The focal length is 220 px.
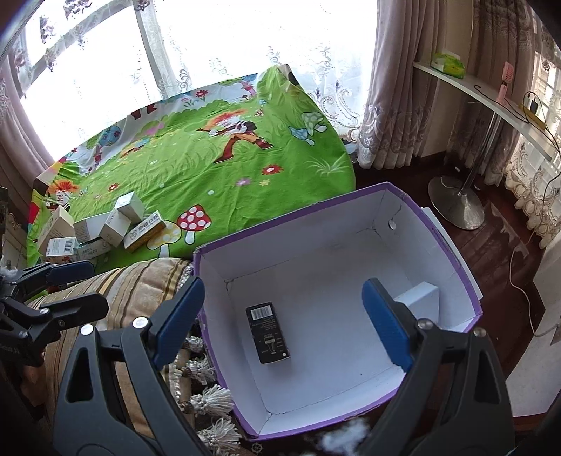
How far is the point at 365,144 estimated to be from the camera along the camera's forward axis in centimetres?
100.9

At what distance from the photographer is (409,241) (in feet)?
0.966

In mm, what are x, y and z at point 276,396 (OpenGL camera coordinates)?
(-11, -246, -221)

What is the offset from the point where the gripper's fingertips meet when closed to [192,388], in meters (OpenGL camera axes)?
(-0.085, -0.119, -0.007)

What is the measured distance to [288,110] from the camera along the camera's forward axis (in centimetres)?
43.2

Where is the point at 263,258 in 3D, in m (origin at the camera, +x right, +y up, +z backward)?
(-0.031, -0.061, -0.322)

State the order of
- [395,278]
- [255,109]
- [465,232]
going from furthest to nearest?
[465,232], [255,109], [395,278]

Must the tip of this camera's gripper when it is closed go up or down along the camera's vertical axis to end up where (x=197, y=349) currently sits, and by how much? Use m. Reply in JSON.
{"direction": "down", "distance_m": 0.093}

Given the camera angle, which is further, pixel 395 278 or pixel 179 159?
pixel 179 159

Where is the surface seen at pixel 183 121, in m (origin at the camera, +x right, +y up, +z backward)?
(-0.307, 0.294, -0.563)

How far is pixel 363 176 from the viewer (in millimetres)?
1140

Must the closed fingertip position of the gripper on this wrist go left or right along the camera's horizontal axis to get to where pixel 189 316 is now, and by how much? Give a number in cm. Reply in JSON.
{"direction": "left", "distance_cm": 4.7}

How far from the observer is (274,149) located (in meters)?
0.395

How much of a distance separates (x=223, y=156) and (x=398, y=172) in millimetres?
1128

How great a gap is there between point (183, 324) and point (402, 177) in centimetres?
133.2

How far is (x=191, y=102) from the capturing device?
602mm

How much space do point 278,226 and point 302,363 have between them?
7.74 inches

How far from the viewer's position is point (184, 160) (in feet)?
1.341

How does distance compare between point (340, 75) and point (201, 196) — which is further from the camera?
point (340, 75)

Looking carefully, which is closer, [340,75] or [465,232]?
[340,75]

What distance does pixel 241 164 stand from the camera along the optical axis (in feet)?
1.224

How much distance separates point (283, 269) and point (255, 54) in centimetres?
75.1

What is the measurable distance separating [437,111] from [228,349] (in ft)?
4.495

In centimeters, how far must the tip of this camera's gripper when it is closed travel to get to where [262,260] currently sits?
20.0

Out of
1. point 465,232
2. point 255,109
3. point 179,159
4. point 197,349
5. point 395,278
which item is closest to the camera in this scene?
point 197,349

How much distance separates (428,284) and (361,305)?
10.9 centimetres

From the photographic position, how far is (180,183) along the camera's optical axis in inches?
14.38
